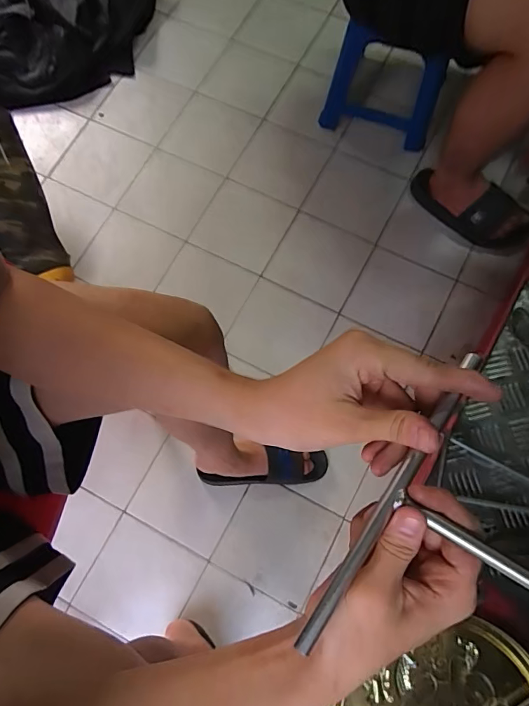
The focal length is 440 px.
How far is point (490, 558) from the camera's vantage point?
0.230 meters

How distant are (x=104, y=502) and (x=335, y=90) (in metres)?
1.097

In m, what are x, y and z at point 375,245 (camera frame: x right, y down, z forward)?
(0.254, -0.236, 1.090)

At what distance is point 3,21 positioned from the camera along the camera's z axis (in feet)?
4.061

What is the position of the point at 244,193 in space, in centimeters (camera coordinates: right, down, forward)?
(-5.5, -36.9, 112.5)

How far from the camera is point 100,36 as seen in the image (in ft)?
4.148

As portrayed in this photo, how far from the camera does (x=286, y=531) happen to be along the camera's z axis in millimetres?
823

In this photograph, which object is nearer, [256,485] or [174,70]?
[256,485]

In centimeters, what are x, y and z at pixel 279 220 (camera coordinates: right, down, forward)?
(3.0, -29.9, 110.3)

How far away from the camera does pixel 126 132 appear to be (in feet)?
3.909

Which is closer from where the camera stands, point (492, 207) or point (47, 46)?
point (492, 207)

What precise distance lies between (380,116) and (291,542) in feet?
3.410

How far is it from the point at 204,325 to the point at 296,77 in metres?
1.099

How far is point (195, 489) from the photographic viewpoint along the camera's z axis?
0.857 meters

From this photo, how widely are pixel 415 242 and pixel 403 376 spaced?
89.7cm

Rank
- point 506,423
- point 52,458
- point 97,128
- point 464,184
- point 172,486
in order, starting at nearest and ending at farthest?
point 52,458
point 506,423
point 172,486
point 464,184
point 97,128

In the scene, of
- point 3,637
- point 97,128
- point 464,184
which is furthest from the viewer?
point 97,128

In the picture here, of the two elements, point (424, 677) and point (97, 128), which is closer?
point (424, 677)

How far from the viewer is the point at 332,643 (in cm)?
23.2

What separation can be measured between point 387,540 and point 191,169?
3.566 ft

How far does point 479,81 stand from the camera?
2.670 ft

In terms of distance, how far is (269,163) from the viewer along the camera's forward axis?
117.0 cm

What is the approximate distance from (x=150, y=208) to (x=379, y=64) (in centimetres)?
71.0
